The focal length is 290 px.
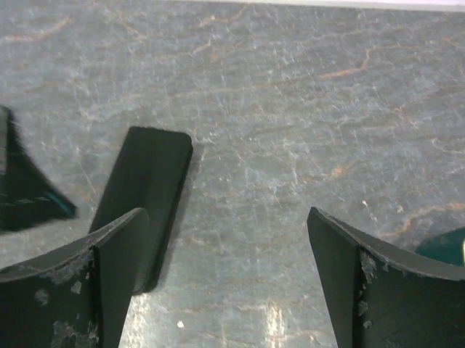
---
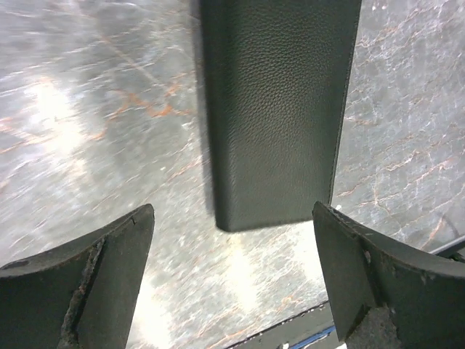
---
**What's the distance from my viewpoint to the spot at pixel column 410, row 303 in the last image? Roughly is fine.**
~7 cm

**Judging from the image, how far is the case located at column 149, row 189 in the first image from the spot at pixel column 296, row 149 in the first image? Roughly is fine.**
~22 cm

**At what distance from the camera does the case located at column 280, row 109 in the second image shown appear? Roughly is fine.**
~22 cm

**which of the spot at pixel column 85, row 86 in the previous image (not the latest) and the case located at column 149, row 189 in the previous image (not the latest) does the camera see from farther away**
The spot at pixel column 85, row 86 in the previous image (not the latest)

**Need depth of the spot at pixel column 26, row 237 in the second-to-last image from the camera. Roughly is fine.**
~39 cm

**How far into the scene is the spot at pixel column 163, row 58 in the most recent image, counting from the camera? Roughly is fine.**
~19 cm

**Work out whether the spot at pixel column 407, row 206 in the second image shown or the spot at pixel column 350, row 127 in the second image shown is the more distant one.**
The spot at pixel column 407, row 206 in the second image shown

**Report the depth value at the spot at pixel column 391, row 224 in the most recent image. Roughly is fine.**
~37 cm

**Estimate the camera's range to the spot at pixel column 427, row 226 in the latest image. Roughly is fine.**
~40 cm

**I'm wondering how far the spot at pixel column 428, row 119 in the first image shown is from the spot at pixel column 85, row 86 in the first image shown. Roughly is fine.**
~55 cm

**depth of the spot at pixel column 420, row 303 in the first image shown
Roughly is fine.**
~6 cm

